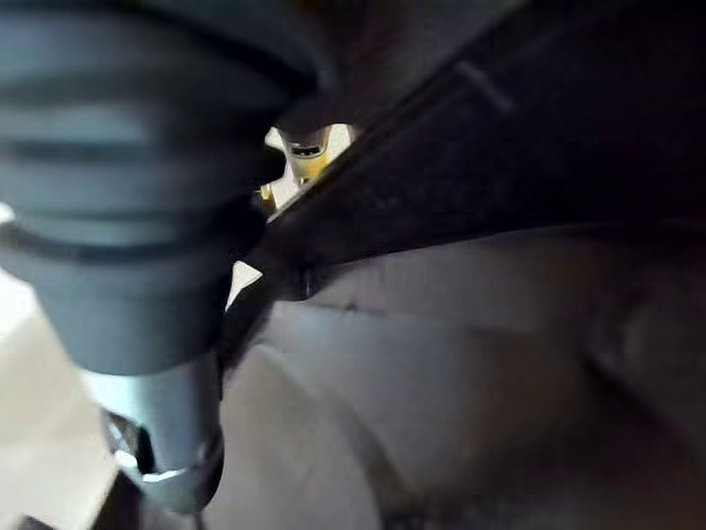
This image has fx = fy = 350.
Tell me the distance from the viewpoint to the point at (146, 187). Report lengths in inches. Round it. 2
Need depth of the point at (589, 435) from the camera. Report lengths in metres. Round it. 0.11
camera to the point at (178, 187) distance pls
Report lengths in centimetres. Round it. 6
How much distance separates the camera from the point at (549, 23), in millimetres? 74
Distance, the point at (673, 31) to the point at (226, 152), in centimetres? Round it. 9
